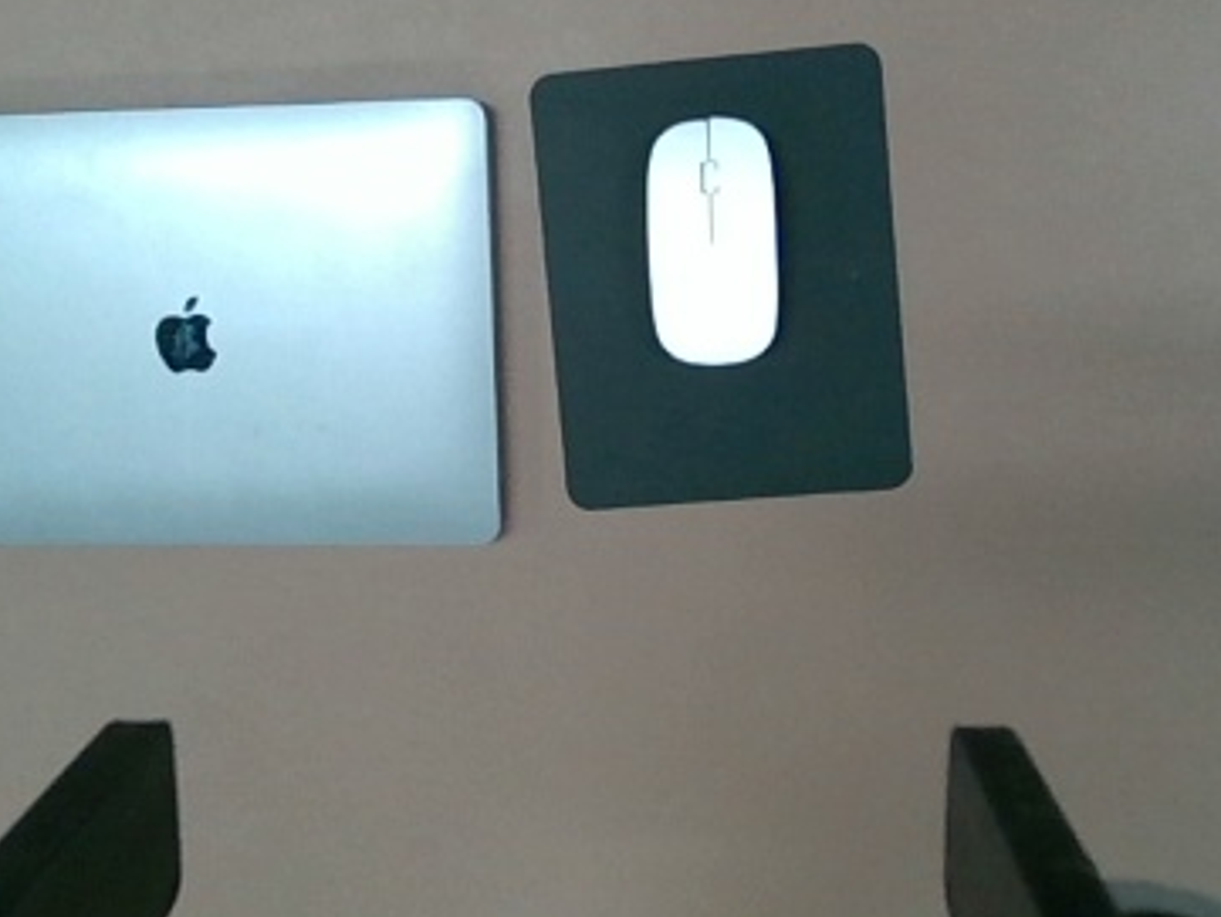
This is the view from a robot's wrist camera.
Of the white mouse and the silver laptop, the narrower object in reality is the white mouse.
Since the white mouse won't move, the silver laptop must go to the right in the image to meet it.
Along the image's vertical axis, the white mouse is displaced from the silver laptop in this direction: up.
